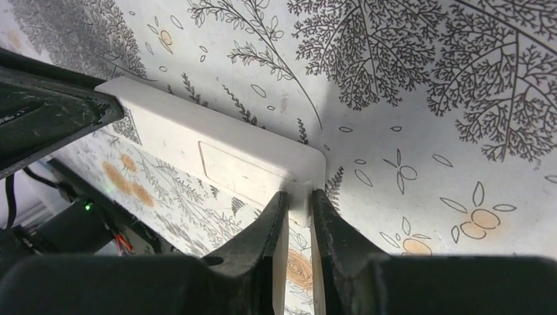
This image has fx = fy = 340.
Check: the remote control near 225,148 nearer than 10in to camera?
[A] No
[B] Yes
B
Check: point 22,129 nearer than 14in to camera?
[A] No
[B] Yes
B
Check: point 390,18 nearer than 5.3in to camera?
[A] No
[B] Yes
B
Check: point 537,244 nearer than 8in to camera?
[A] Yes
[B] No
A
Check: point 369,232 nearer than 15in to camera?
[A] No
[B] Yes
B
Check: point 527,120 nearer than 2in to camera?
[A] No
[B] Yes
A
